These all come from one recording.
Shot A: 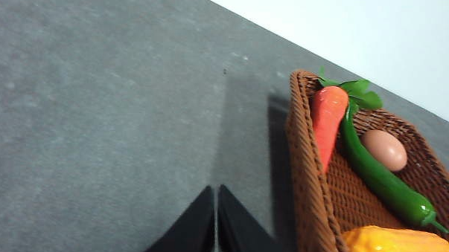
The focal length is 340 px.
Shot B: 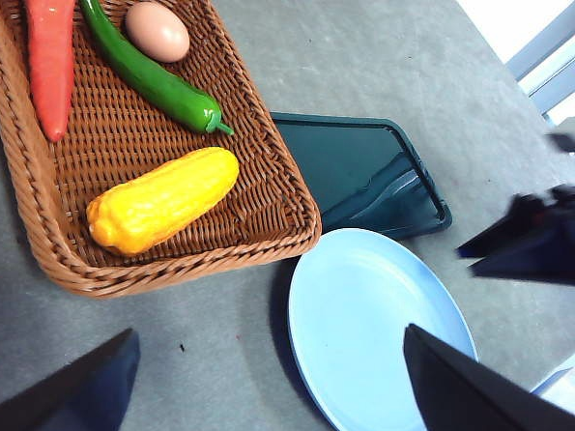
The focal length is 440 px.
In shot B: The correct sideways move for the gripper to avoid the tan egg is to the right.
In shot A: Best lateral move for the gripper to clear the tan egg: left.
